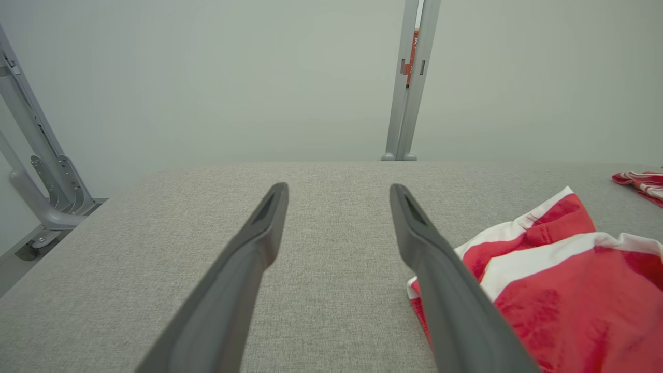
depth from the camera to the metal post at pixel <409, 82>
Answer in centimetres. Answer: 66.3
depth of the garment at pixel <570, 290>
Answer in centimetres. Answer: 17.0
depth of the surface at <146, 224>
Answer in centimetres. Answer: 30.4
